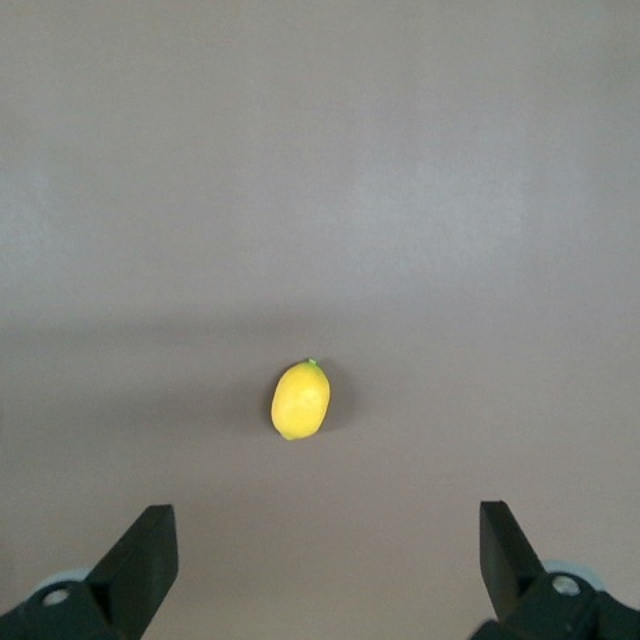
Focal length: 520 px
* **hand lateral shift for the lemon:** 5.2 cm to the left
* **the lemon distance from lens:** 55.2 cm
